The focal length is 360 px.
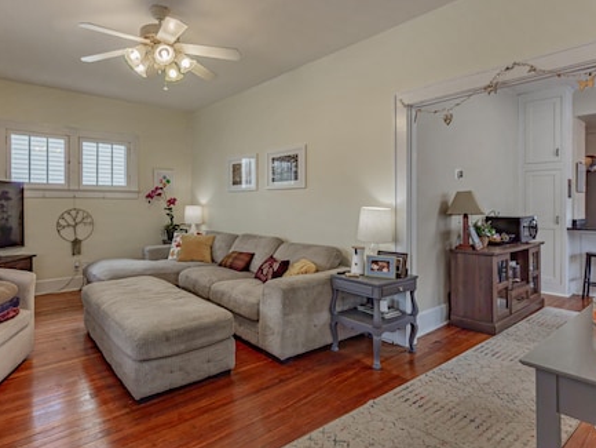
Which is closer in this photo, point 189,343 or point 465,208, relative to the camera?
point 189,343

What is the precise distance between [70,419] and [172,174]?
172 inches

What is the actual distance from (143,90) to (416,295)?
427 cm

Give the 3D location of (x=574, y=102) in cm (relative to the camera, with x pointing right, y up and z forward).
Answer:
(379, 171, 543)

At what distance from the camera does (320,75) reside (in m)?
3.93

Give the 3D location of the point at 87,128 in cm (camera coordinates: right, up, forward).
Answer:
(-307, 138, 489)

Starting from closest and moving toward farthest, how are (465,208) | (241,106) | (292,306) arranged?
(292,306), (465,208), (241,106)

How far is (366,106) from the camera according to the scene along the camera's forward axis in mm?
3537

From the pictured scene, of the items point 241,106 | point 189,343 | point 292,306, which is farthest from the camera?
point 241,106

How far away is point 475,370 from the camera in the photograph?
298 cm

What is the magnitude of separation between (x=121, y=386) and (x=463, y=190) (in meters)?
3.82

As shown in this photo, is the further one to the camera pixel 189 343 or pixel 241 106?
pixel 241 106

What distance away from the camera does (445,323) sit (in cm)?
398

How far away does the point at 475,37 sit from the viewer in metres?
2.82

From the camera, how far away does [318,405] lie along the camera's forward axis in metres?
2.38

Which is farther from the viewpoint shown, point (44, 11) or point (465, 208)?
point (465, 208)

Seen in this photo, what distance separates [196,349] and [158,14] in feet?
8.32

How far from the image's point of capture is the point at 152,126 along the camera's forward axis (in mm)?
5568

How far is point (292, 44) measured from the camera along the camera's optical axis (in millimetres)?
3510

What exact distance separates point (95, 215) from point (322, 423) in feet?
14.5

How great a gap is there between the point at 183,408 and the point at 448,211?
313 centimetres

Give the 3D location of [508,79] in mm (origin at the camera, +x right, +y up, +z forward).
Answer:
(1454, 1024, 2678)

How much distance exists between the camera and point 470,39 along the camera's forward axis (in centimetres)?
285
